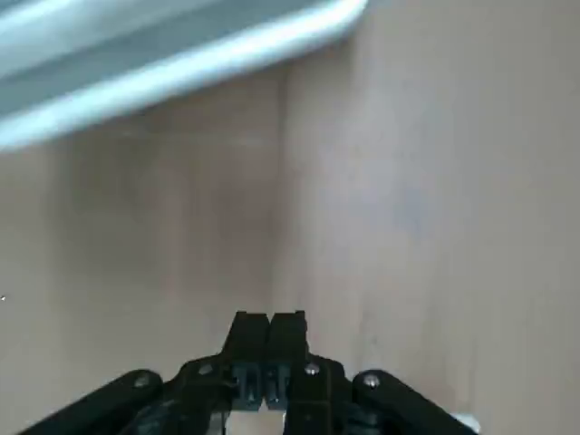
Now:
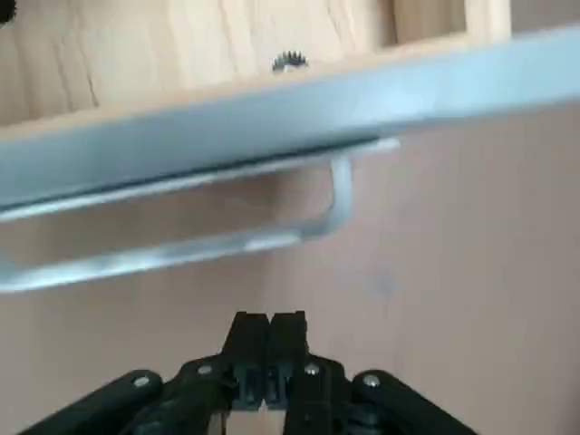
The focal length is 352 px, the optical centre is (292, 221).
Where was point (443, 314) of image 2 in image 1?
[480, 235]
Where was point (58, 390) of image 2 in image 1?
[86, 362]
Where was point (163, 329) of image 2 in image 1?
[184, 286]
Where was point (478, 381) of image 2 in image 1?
[526, 305]
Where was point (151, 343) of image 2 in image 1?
[174, 303]
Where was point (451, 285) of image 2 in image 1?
[485, 201]
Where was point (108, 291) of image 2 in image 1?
[123, 253]
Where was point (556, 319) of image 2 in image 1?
out of view
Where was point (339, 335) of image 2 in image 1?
[370, 271]
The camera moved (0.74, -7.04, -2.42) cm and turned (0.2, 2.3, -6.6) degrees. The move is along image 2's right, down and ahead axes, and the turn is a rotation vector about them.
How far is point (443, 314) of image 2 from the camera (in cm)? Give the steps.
In image 1: (480, 235)
Lens distortion: small
Corrected for the turn = (480, 235) rotated by (-0.2, -2.3, 6.6) degrees = (459, 256)
Disparity in y = 256 - 314 = -58 px
Pixels from centre = 256 - 221 = 35 px
Depth = (focal length × move down - pixels from centre × move ahead) / disparity = (352 × (-7.04) - 35 × (-2.42)) / (-58) = (-2478.08 - (-84.7)) / (-58) = -2393.38 / (-58) = 41.3 cm
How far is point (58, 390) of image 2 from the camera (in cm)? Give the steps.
In image 1: (86, 362)
Lens distortion: small
Corrected for the turn = (86, 362) rotated by (-0.2, -2.3, 6.6) degrees = (51, 341)
Disparity in y = 341 - 390 = -49 px
Pixels from centre = 341 - 221 = 120 px
Depth = (focal length × move down - pixels from centre × move ahead) / disparity = (352 × (-7.04) - 120 × (-2.42)) / (-49) = (-2478.08 - (-290.4)) / (-49) = -2187.68 / (-49) = 44.6 cm
